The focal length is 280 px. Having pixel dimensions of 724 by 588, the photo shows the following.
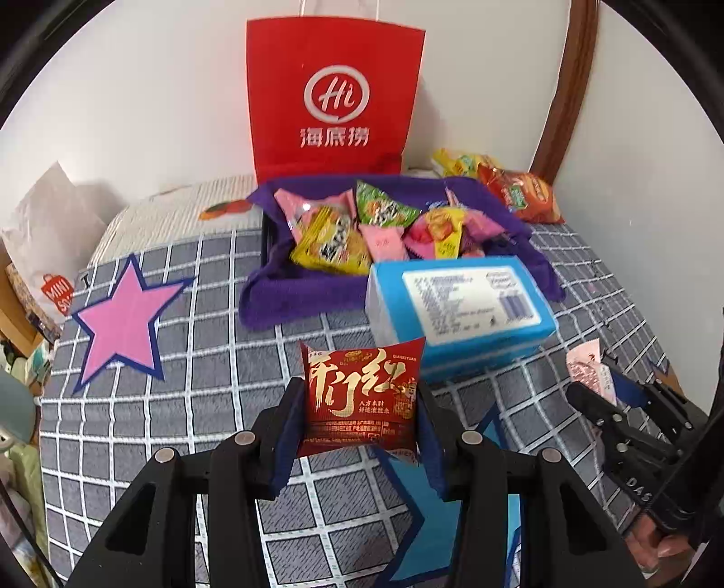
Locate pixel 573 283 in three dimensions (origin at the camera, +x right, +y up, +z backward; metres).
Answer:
(0.326, 0.046, -0.323)

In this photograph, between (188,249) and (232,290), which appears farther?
(188,249)

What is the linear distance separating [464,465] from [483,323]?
14.5 cm

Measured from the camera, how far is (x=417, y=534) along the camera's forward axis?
0.140m

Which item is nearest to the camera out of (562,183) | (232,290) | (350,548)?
(350,548)

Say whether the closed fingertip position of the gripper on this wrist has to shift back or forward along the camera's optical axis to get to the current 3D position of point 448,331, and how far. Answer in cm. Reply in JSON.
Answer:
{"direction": "forward", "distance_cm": 5.4}

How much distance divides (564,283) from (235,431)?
43.1 centimetres

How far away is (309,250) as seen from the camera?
26.0 cm

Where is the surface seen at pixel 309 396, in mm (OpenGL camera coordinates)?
(-18, -32, -104)

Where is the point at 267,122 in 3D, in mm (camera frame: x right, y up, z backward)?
(-115, 248, -284)

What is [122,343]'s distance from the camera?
0.205m

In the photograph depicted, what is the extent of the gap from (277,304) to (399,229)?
0.490 ft

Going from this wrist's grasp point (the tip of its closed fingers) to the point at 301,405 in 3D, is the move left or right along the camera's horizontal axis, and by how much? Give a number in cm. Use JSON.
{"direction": "left", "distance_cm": 2.0}

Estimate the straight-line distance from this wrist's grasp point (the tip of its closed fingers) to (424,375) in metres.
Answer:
0.081

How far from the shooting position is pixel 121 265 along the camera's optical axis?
25.9cm

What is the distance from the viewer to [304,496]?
0.156 meters

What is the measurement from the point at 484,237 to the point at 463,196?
0.157 meters

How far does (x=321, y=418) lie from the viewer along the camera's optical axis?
0.324ft

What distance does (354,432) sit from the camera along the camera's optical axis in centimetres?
9.4

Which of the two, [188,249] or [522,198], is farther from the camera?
[522,198]

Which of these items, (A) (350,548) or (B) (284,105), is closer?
(A) (350,548)

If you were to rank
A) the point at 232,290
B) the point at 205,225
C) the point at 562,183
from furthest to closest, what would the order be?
the point at 562,183 → the point at 205,225 → the point at 232,290

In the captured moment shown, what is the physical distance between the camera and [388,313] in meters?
0.190

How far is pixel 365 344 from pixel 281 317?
0.077 meters

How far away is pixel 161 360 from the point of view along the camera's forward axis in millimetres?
204

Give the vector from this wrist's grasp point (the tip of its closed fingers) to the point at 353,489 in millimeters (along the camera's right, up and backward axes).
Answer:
(-2, -84, -31)

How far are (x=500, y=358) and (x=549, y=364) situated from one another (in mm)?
80
